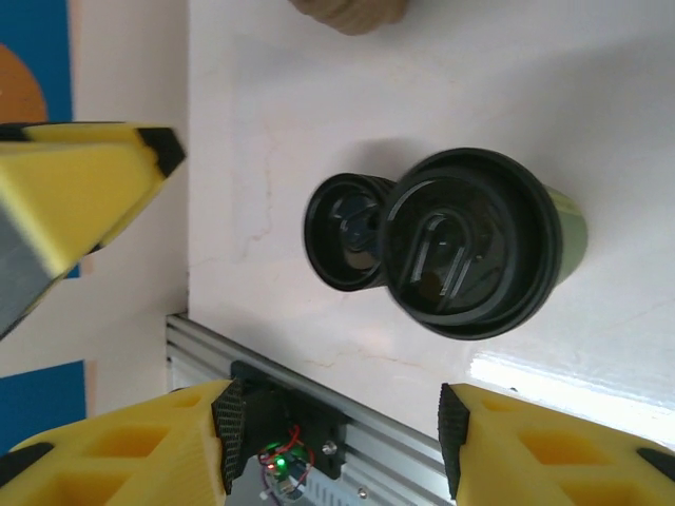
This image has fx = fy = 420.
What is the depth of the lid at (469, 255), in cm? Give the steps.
True size ≈ 8.4 cm
Endpoints: (469, 149), (469, 338)
Size in pixels = 338 - 149 = 189 px
Distance from the camera = focal length × true size / size in pixels = 420 × 8.4 / 189 = 18.7 cm
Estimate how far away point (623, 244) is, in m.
0.236
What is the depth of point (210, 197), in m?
0.568
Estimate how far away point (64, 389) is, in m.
0.593
